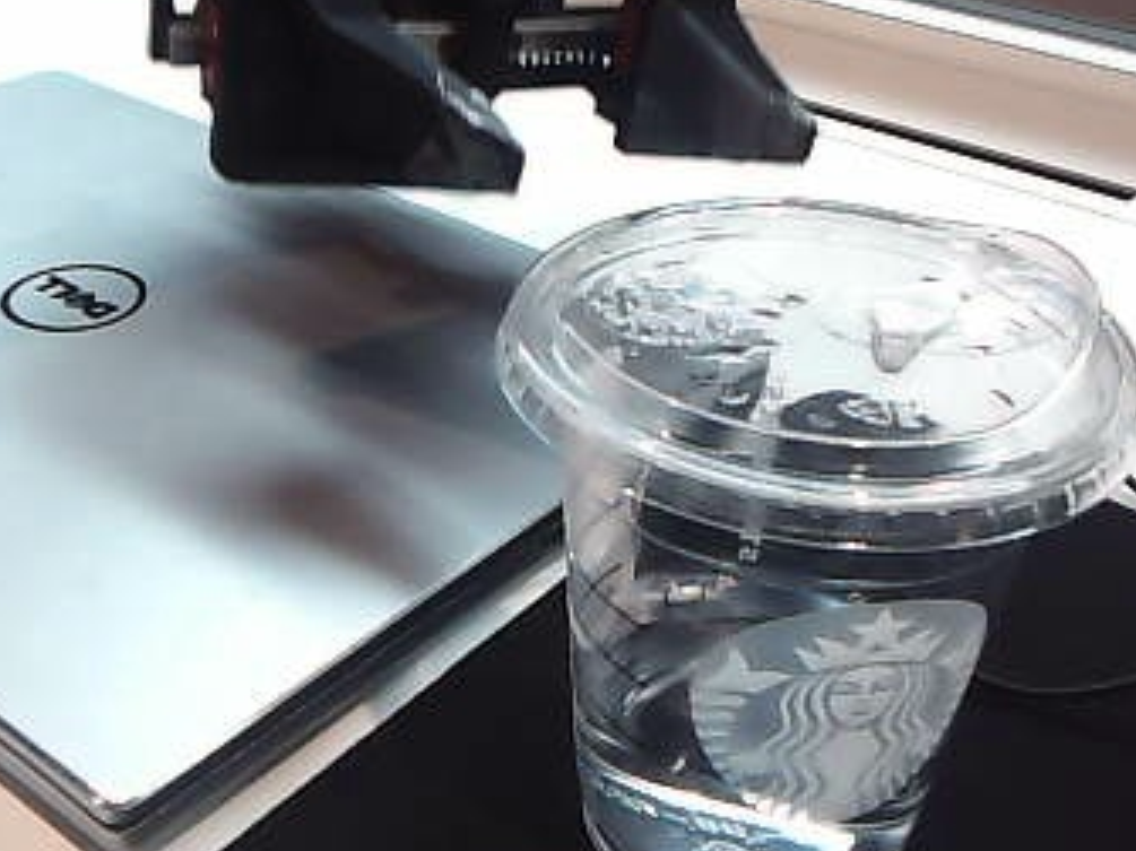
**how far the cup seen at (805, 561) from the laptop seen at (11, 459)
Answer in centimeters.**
21.3 centimetres

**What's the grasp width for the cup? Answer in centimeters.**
8.1 centimetres

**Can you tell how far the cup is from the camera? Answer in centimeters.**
21.6 centimetres

